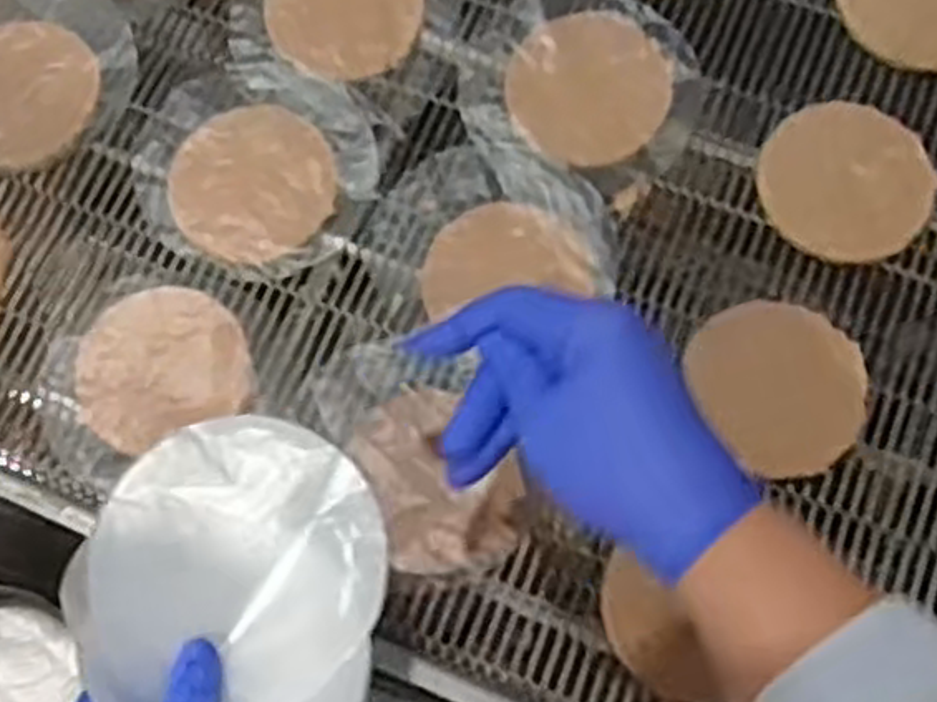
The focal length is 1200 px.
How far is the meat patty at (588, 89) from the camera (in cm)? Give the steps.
Edges: (502, 87), (673, 87)
True span ≈ 9.0 cm
Span in the image = 673 - 502 = 171 px
Distance from the camera = focal length * true span / span in the image = 1200 * 9.0 / 171 = 63.2 cm
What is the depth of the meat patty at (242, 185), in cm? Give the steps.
Edges: (165, 188), (339, 188)
True span ≈ 8.9 cm
Span in the image = 339 - 165 = 174 px
Distance from the camera = focal length * true span / span in the image = 1200 * 8.9 / 174 = 61.4 cm
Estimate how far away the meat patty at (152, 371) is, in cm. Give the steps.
Edges: (72, 371), (254, 371)
True span ≈ 8.9 cm
Span in the image = 254 - 72 = 182 px
Distance from the camera = focal length * true span / span in the image = 1200 * 8.9 / 182 = 58.7 cm
